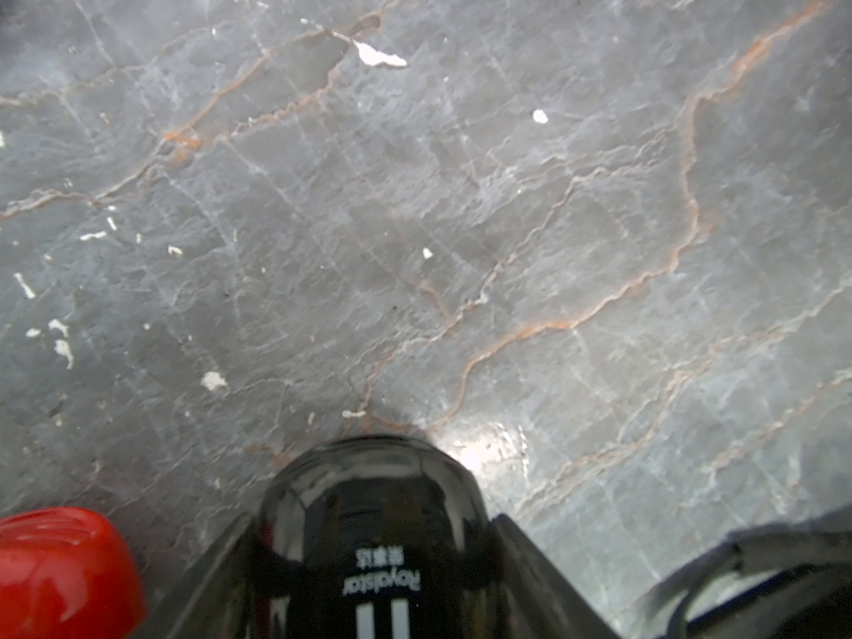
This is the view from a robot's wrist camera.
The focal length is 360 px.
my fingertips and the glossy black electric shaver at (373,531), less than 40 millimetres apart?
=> yes
